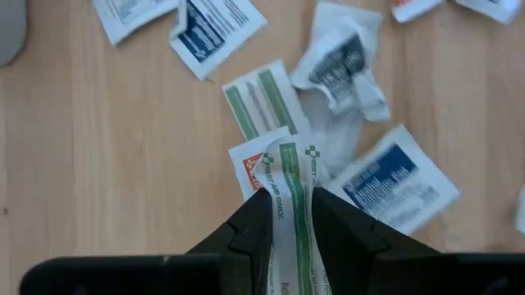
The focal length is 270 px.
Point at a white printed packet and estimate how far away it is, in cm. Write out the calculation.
Location: (392, 183)
Edges: (364, 156), (423, 225)
Span in the image = sqrt((423 - 364)^2 + (225 - 156)^2) = 91 px
Real span ≈ 4.7 cm
Depth = focal length * real span / span in the image = 270 * 4.7 / 91 = 13.9 cm
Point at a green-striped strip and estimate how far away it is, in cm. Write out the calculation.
Location: (239, 109)
Edges: (229, 88), (253, 138)
Span in the image = sqrt((253 - 229)^2 + (138 - 88)^2) = 55 px
Real span ≈ 3.1 cm
Depth = focal length * real span / span in the image = 270 * 3.1 / 55 = 15.2 cm
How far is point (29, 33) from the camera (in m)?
0.163
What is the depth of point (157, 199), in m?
0.156
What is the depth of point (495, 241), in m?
0.134
